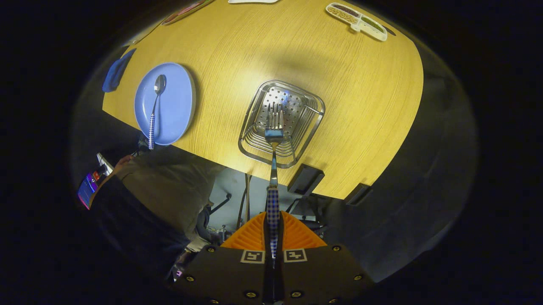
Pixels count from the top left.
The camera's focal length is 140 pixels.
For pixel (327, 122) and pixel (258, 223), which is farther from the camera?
Pixel (327, 122)
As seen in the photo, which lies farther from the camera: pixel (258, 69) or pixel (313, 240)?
Pixel (258, 69)
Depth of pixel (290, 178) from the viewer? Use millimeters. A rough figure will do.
318 millimeters
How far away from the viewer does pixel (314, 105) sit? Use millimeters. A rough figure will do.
216 millimeters
